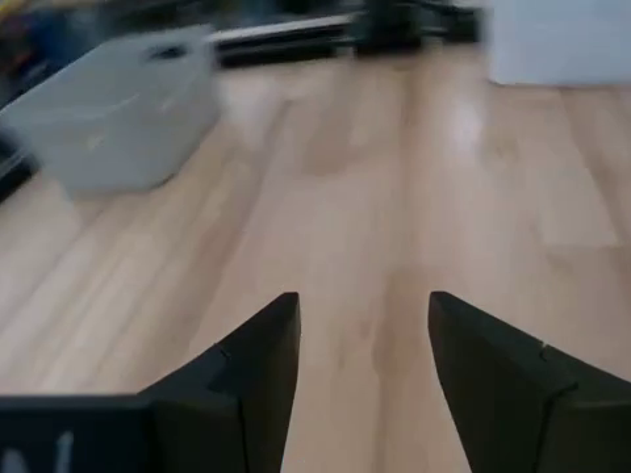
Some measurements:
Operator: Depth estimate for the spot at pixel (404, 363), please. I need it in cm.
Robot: 21.6
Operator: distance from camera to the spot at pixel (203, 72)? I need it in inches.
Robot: 17.6
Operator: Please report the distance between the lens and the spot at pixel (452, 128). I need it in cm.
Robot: 37.9
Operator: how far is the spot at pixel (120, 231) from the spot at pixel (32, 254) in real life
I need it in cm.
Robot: 7.3
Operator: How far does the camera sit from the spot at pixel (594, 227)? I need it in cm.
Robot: 26.0
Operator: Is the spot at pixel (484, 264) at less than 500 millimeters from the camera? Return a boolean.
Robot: true
